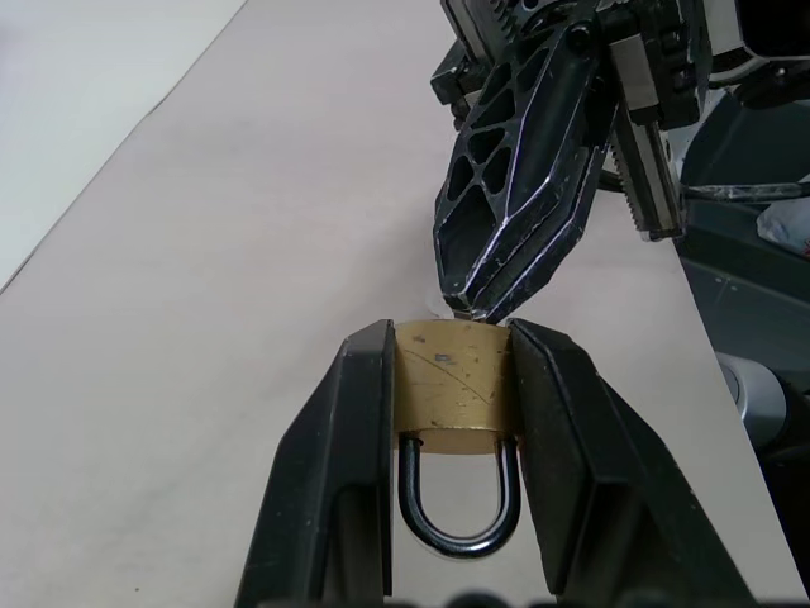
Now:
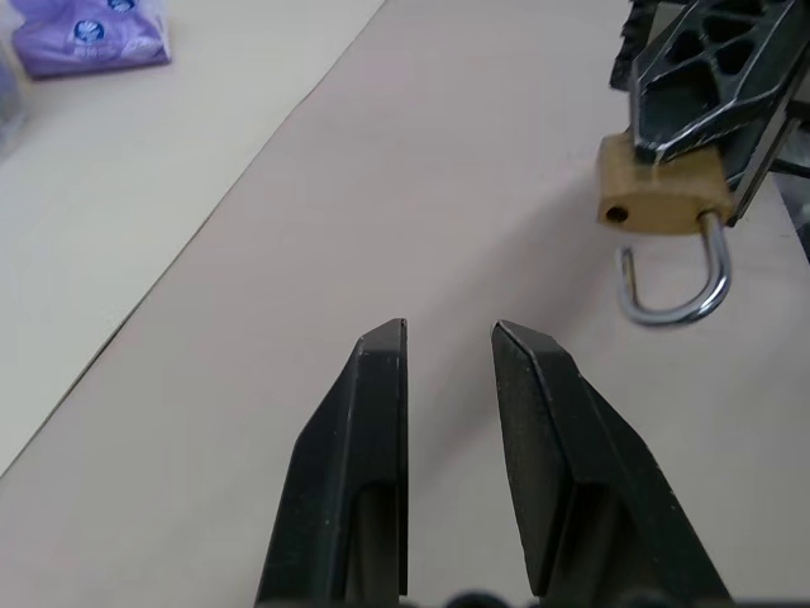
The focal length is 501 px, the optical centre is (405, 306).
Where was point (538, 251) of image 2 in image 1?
[409, 269]
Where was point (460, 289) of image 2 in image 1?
[327, 318]
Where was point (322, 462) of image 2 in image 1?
on the gripper
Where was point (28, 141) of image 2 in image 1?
out of view
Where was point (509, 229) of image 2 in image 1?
[379, 247]
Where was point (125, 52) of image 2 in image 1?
out of view
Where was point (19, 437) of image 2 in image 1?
out of view
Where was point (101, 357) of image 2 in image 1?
out of view
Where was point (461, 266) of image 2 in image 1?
[329, 292]
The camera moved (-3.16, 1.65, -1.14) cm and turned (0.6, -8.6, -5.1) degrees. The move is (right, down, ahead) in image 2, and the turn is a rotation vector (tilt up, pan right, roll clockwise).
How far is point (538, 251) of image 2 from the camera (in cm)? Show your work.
Match in image 1: (409, 269)
Lens distortion: small
Without the rotation = (409, 269) rotated by (-0.6, 8.6, 5.1) degrees = (488, 278)
Disparity in x = 488 − 538 = -50 px
Pixels from centre = 488 − 405 = 83 px
Depth = (focal length × move right − pixels from centre × move ahead) ÷ disparity = (501 × (-3.16) − 83 × (-1.14)) ÷ (-50) = (-1583.16 − (-94.62)) ÷ (-50) = -1488.54 ÷ (-50) = 29.8 cm
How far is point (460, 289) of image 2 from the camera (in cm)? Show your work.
Match in image 1: (327, 318)
Lens distortion: small
Without the rotation = (327, 318) rotated by (-0.6, 8.6, 5.1) degrees = (402, 320)
Disparity in x = 402 − 460 = -58 px
Pixels from centre = 402 − 405 = -3 px
Depth = (focal length × move right − pixels from centre × move ahead) ÷ disparity = (501 × (-3.16) − (-3) × (-1.14)) ÷ (-58) = (-1583.16 − 3.42) ÷ (-58) = -1586.58 ÷ (-58) = 27.4 cm
